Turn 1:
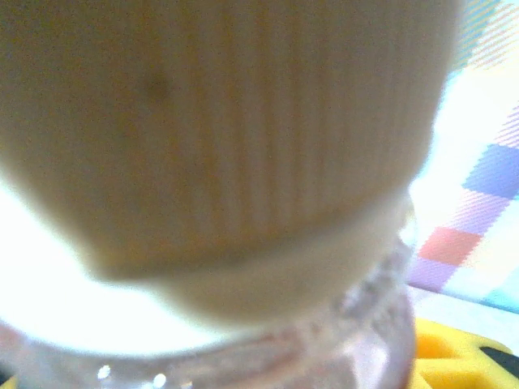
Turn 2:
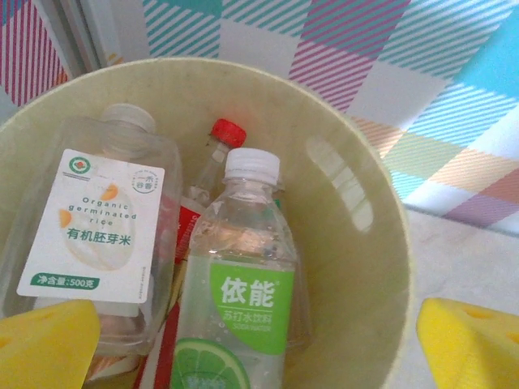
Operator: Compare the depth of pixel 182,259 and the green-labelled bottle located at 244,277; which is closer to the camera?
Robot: The green-labelled bottle located at 244,277
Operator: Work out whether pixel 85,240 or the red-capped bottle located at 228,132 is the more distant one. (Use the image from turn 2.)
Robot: The red-capped bottle located at 228,132
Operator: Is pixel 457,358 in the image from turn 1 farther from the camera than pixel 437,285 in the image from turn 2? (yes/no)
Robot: No
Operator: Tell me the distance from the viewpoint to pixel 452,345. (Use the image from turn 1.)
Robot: 63 mm
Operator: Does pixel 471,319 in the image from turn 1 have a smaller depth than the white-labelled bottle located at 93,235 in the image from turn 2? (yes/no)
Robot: No
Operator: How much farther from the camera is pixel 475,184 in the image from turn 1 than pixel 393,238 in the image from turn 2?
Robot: 321 mm
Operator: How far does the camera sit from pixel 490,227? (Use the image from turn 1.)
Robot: 568 mm
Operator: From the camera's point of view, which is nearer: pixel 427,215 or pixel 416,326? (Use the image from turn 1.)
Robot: Pixel 416,326
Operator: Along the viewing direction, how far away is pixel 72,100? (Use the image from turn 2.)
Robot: 215 mm
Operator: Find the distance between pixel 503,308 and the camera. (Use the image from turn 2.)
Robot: 510 mm
